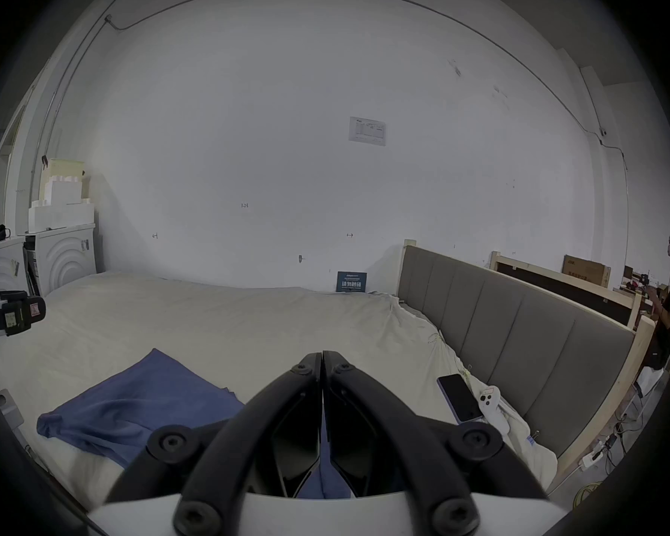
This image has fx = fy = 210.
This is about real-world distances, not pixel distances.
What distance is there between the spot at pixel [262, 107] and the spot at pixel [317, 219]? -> 0.762m
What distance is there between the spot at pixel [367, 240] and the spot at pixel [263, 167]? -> 0.724m
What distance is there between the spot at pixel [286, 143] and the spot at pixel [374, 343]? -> 1.088m
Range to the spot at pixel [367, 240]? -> 1.220m
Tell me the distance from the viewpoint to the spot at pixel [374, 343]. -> 0.682m
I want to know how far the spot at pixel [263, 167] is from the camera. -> 1.055m
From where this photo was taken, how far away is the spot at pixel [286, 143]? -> 1.041m
